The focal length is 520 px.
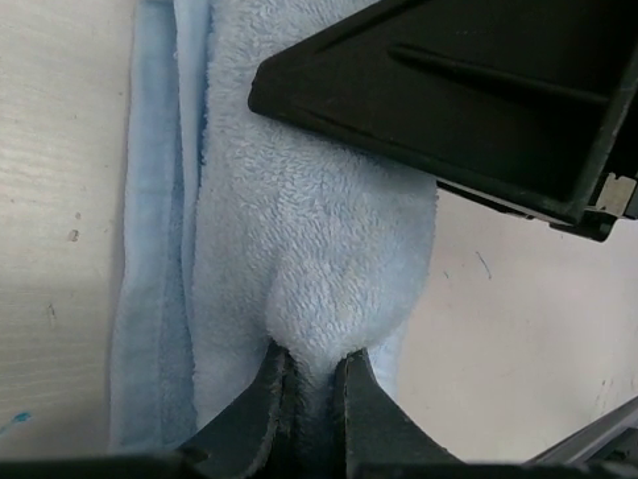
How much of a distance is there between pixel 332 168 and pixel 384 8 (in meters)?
0.039

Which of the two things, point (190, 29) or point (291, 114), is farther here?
point (190, 29)

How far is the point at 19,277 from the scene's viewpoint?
0.140 meters

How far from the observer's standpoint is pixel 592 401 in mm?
443

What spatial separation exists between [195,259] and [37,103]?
60 millimetres

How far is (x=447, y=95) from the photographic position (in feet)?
0.386

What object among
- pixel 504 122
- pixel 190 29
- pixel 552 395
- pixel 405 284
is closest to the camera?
pixel 504 122

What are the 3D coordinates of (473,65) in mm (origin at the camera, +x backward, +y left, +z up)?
(-114, -34, 38)

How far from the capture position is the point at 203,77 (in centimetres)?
17.0

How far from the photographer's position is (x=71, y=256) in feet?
0.490

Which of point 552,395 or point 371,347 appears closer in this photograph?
point 371,347

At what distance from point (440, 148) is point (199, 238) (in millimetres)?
74

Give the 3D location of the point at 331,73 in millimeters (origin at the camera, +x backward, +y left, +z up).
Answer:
(-128, -3, 40)

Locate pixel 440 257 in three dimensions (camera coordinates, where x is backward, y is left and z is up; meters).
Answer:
(-0.281, -0.065, -0.011)

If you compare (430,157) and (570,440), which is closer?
(430,157)

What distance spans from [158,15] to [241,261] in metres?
0.089

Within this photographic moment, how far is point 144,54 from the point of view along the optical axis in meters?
0.167

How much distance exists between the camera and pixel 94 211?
155 mm

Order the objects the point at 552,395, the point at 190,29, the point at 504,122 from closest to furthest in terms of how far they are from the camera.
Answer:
the point at 504,122 → the point at 190,29 → the point at 552,395

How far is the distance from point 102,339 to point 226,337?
0.038 metres

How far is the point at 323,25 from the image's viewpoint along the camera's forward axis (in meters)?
0.142

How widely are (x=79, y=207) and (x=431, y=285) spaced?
0.179 meters

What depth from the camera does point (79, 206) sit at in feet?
0.499
